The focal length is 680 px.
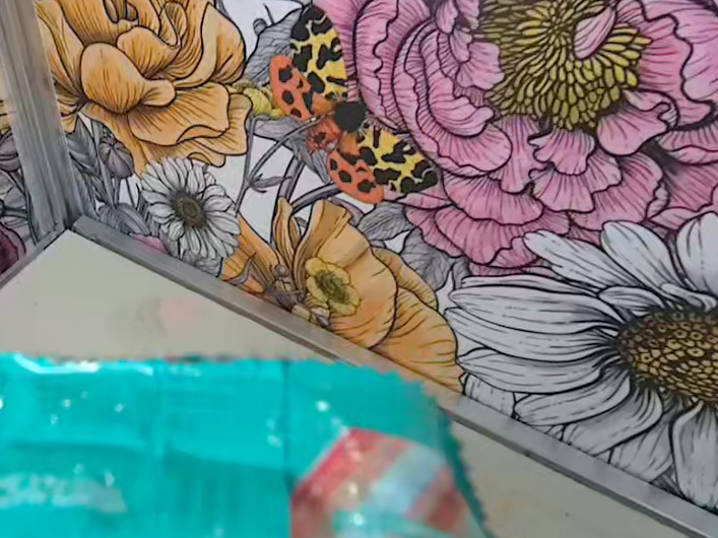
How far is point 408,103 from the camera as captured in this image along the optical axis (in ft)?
1.699

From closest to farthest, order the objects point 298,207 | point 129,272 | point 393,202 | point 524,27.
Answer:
point 524,27 → point 393,202 → point 298,207 → point 129,272

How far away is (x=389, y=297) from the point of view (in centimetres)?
64.1

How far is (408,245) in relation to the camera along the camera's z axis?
1.949 feet

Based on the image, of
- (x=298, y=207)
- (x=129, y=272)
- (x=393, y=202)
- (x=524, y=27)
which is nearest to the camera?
(x=524, y=27)

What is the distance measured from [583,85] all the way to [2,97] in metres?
0.546

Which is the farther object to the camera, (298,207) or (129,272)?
(129,272)

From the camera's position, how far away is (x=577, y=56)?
45.5 cm

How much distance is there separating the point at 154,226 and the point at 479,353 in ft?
1.198

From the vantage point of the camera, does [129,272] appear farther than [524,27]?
Yes

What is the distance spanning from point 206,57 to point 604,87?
30.1cm

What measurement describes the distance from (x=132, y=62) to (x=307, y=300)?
0.907ft

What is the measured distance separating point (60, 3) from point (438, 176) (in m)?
0.386

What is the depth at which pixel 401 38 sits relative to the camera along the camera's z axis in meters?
0.493

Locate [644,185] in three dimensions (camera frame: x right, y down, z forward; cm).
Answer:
(16.6, -4.8, 48.4)

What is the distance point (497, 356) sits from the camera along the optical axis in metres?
0.624

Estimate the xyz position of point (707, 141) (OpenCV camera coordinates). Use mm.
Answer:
(187, -67, 454)

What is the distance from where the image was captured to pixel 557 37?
1.488 feet

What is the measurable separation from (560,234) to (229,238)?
316 mm

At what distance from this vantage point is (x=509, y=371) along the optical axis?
2.057 feet

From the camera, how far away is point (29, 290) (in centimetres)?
67.1

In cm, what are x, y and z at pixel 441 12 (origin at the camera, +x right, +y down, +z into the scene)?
(4.6, -15.4, 47.2)
